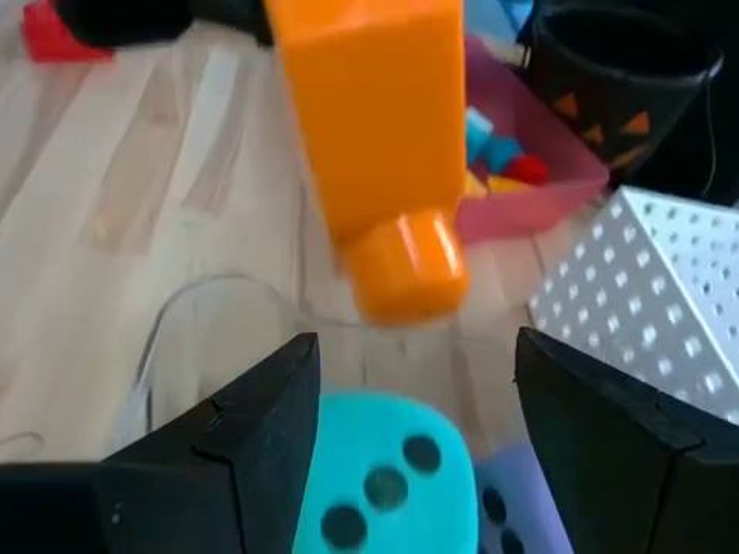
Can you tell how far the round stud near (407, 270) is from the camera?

10.4cm

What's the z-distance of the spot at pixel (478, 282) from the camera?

39.9cm

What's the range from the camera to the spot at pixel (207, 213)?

36.2cm

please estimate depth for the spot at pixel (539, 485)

21.2cm

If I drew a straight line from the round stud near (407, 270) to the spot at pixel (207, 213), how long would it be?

28.9cm

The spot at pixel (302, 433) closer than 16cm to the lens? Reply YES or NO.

YES

